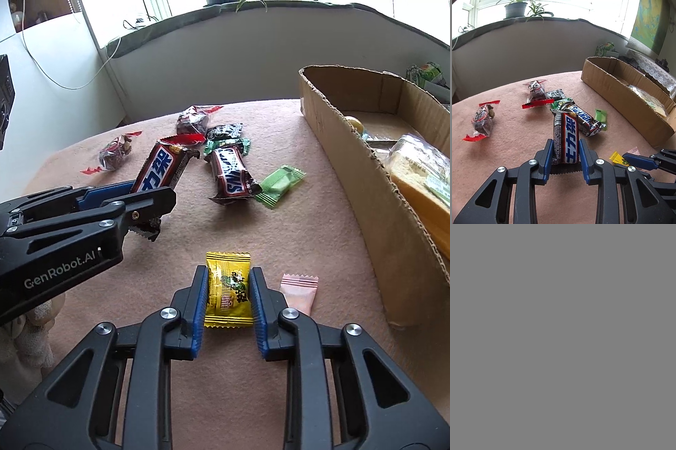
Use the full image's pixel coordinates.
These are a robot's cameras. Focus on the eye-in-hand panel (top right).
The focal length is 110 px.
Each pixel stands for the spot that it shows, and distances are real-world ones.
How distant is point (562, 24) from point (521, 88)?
58.7 cm

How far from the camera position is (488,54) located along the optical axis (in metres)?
0.422

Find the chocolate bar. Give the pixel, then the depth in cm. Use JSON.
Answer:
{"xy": [566, 138], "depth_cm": 11.0}

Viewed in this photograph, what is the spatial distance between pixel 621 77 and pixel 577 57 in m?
0.556

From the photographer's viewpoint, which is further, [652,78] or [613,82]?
[652,78]

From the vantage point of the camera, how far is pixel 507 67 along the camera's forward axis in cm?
55.5

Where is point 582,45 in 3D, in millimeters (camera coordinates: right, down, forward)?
(137, -513, 697)

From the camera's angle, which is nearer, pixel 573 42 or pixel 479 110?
pixel 479 110

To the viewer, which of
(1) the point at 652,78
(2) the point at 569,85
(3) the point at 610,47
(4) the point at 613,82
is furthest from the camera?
(1) the point at 652,78

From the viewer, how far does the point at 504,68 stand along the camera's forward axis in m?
0.545

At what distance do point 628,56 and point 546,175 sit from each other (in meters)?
1.375

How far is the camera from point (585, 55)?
2.563ft

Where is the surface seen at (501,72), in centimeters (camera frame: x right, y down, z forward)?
(-39.5, -25.0, 55.2)

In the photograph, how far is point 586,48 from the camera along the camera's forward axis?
735 millimetres

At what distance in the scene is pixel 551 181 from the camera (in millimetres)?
112

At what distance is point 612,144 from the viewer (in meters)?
0.156

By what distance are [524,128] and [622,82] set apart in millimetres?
323

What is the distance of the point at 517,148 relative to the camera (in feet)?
0.444
